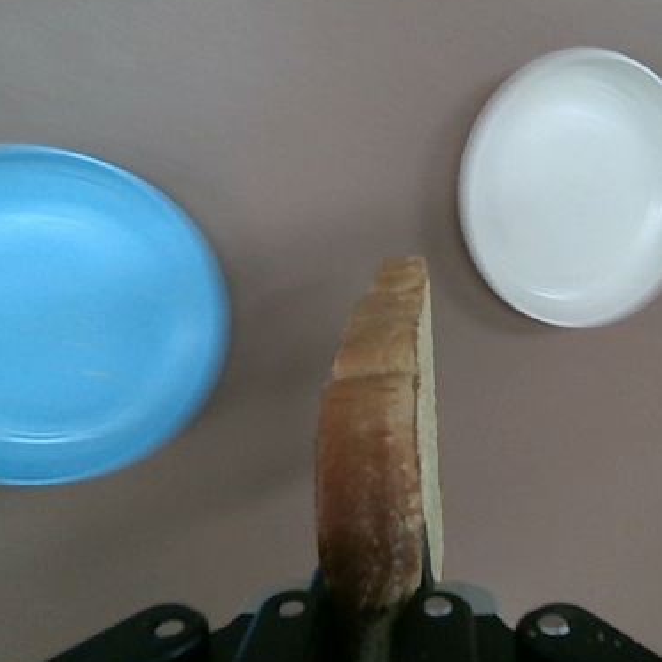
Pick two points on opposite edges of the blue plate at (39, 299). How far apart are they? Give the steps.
Physical size ≈ 20.2 cm
Edges: (39, 146), (39, 483)
Apparent size = 483 - 146 = 337 px
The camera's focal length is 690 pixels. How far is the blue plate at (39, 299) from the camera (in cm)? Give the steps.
Depth = focal length * physical size / apparent size = 690 * 20.2 / 337 = 41.4 cm
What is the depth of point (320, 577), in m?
0.13
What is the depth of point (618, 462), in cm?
59.9
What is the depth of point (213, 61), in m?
0.42
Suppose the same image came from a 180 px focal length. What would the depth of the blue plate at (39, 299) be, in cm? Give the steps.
Depth = focal length * physical size / apparent size = 180 * 20.2 / 337 = 10.8 cm
